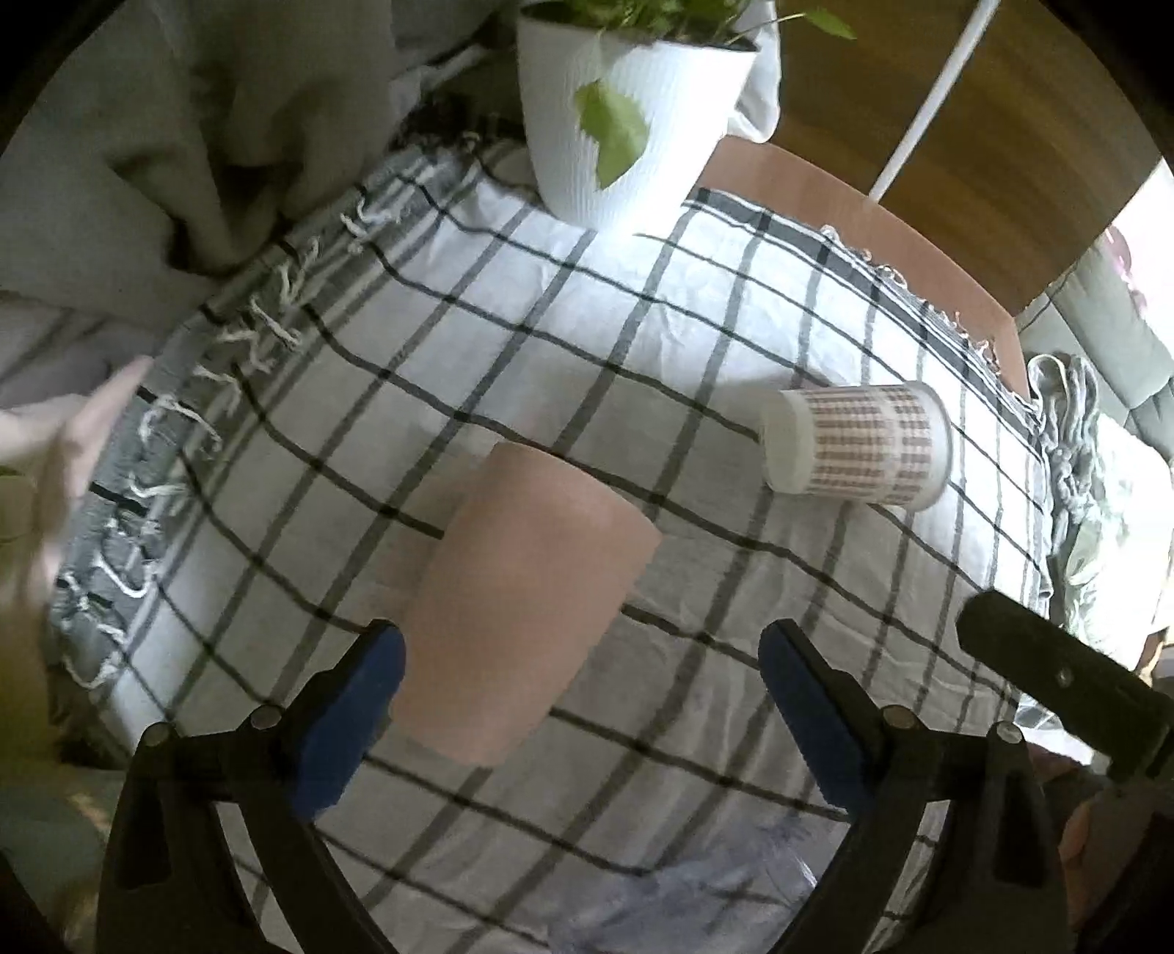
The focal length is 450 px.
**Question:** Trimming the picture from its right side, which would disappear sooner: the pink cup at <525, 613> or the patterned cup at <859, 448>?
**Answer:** the patterned cup

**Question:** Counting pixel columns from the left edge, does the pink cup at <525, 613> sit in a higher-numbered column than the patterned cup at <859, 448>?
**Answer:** no

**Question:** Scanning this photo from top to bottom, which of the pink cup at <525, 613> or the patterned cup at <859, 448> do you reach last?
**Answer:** the pink cup

